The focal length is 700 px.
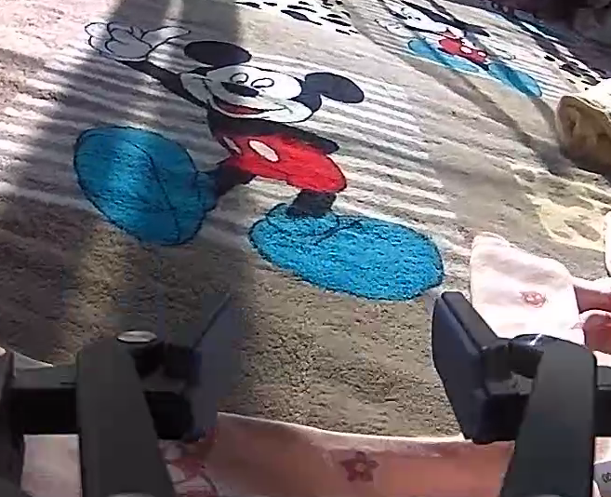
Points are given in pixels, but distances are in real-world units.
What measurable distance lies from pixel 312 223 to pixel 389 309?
73 mm

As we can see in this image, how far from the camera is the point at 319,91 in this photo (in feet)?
1.855

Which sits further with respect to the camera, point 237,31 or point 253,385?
point 237,31

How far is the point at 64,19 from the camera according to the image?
1.837ft

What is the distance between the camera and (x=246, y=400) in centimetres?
26.3

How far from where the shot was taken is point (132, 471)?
70 millimetres

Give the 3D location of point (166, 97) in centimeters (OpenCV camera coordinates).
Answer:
(-10.0, -10.6, 48.1)

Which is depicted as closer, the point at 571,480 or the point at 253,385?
the point at 571,480

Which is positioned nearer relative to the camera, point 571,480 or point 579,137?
point 571,480

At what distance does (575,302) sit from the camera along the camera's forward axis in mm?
368

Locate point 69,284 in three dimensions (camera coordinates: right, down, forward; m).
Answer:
(-0.100, 0.017, 0.282)

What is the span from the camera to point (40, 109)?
40.4 cm

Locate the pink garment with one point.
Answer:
(336, 463)

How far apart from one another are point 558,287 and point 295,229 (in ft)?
0.505

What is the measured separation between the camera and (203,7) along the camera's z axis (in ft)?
2.287

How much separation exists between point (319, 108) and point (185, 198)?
0.198 m

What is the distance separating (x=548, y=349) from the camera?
0.100 metres

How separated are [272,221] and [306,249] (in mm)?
26
